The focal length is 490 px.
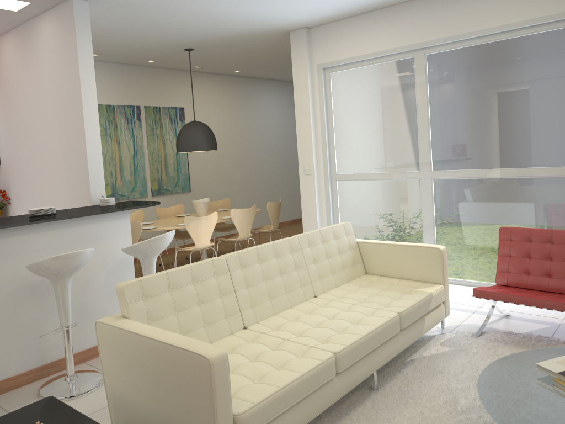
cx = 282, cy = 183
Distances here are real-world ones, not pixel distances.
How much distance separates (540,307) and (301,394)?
207 cm

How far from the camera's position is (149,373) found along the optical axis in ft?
7.86

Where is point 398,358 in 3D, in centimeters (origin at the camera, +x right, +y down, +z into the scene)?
(86, 130, 363)

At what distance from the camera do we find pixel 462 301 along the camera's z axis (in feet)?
15.9

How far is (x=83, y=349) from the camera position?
398 centimetres

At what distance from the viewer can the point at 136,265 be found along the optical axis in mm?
7708

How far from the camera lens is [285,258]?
12.2 feet

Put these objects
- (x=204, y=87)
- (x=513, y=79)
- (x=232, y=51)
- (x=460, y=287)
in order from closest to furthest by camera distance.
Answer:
(x=513, y=79), (x=460, y=287), (x=232, y=51), (x=204, y=87)

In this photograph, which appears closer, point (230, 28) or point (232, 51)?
point (230, 28)

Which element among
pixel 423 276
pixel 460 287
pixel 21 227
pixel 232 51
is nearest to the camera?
pixel 21 227

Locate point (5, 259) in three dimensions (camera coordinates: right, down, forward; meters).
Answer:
(-2.01, 0.56, 3.55)

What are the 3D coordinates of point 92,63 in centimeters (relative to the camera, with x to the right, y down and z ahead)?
(-185, -116, 475)

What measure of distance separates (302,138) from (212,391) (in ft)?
15.3

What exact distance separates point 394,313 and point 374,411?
0.67 metres

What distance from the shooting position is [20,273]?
11.9 feet

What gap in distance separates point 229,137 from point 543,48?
602 centimetres

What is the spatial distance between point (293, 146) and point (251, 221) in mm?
4457

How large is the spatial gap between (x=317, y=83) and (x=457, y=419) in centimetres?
447

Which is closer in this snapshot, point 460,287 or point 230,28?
point 460,287

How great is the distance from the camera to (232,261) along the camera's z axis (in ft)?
10.9

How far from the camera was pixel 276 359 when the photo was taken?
2.73 meters

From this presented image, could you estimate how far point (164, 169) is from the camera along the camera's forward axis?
834 centimetres

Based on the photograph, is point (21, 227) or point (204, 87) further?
point (204, 87)
